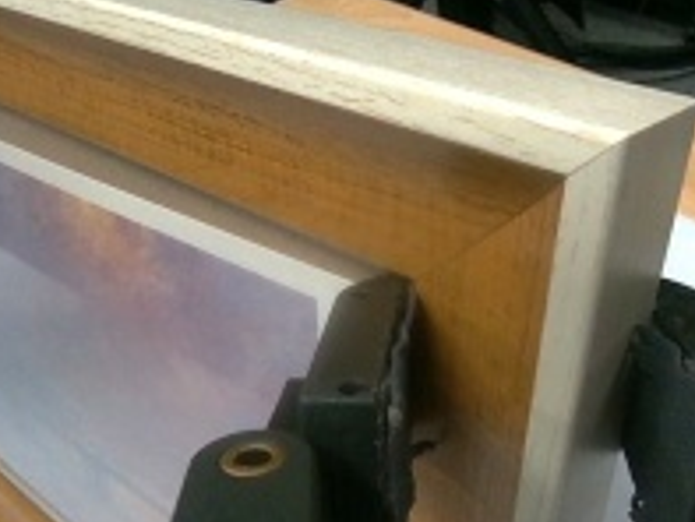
Query: Depth of the surface at 336,252 from the viewer?
Result: around 100 mm
Query: Give the depth of the surface at 615,262 relative to the camera.
Result: around 74 mm
Query: Tell me the distance from the camera to the surface at 171,1.
Result: around 115 mm
Query: Is the surface at 576,266 more distant from the camera than 140 mm?
Result: nope
Query: Along the viewing direction, how far away is the surface at 527,449?
Result: around 81 mm
